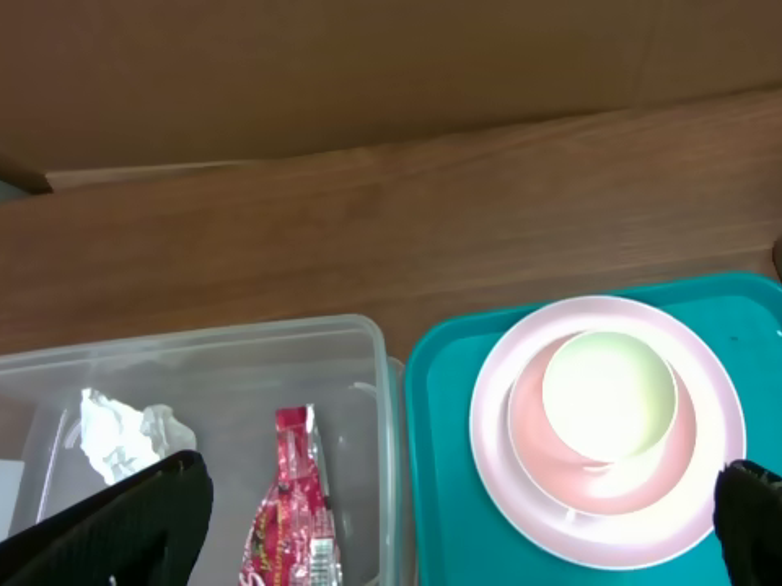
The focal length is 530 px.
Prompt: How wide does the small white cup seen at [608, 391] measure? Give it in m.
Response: roughly 0.074 metres

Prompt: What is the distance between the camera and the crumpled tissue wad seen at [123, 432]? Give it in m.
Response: roughly 0.366 metres

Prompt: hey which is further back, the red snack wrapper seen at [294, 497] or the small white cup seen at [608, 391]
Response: the red snack wrapper

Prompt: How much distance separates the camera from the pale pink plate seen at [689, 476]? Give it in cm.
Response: roughly 34.9 centimetres

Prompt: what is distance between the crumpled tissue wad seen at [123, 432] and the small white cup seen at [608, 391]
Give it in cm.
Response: roughly 32.9 centimetres

